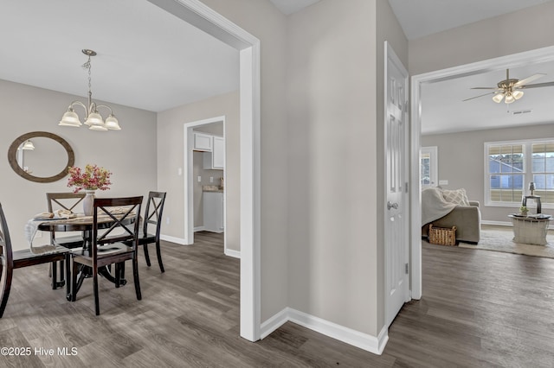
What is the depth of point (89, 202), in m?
2.96
